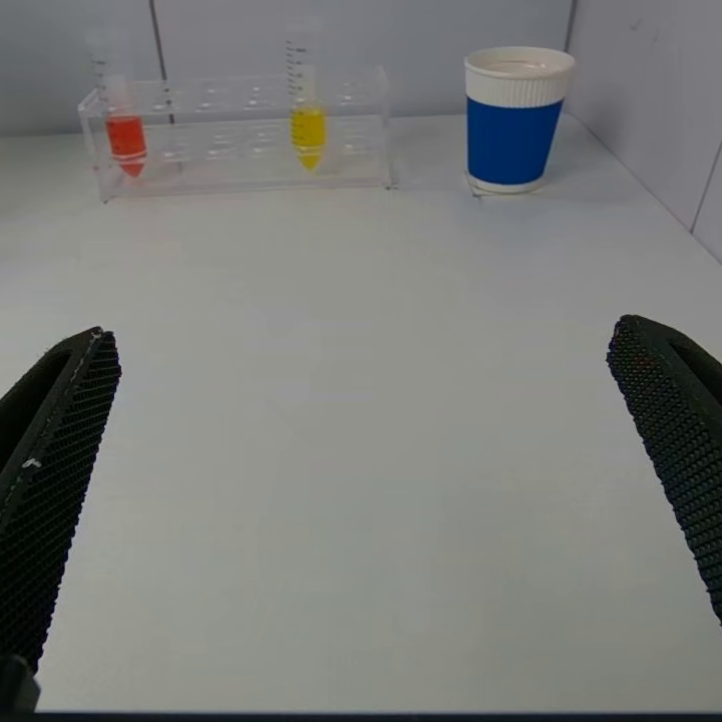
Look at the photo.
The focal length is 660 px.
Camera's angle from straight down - 52°
